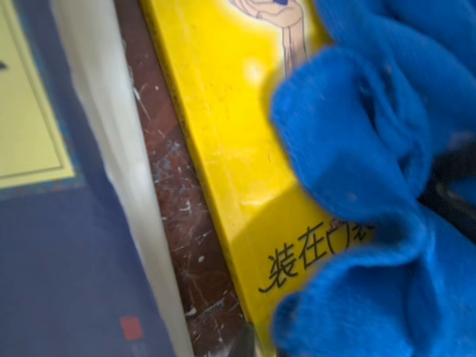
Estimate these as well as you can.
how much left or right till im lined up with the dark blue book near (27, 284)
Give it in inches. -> left: 2.8 inches
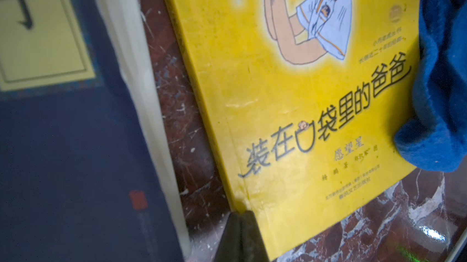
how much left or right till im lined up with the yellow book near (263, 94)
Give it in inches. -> right: 0.4 inches
